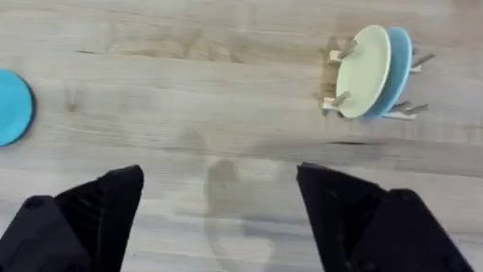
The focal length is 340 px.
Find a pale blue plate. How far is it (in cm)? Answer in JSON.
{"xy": [401, 43], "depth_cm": 38.5}
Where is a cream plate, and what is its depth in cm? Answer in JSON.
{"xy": [364, 69], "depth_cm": 42.3}
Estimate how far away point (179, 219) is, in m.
0.492
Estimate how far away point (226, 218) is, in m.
0.490
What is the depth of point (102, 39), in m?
0.507
